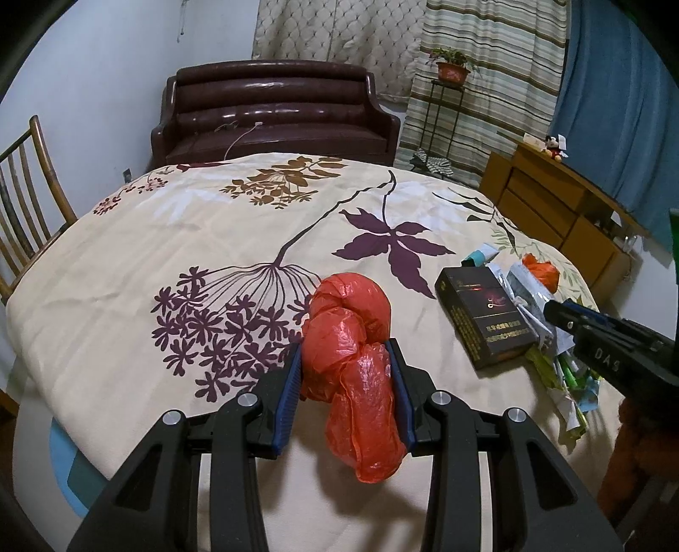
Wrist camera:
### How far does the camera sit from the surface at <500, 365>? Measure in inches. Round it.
Around 7 in.

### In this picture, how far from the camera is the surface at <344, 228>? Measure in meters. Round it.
Around 0.27 m.

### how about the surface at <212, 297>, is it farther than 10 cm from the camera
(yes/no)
Yes.

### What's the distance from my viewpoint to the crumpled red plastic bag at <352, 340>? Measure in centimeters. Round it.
Around 10 cm.

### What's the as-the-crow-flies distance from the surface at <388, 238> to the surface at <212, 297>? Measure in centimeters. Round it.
Around 18 cm.

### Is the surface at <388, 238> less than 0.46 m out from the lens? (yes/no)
Yes.

